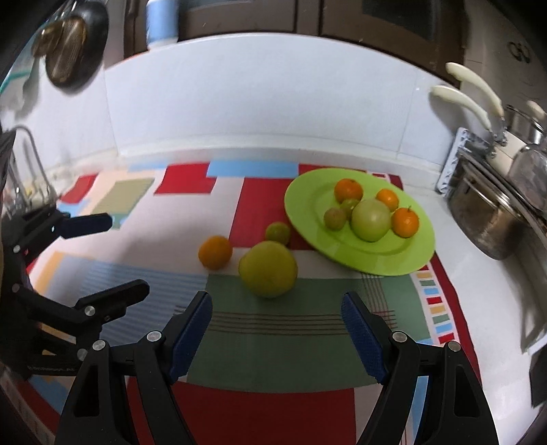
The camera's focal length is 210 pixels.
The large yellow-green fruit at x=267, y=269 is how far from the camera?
6.5in
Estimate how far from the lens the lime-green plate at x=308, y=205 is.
10.8in
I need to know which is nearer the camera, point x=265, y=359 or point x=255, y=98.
point x=265, y=359
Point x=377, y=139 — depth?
13.1in
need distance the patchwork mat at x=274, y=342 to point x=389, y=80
16.3in
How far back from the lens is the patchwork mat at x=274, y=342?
6.2in
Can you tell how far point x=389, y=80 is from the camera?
9.8in
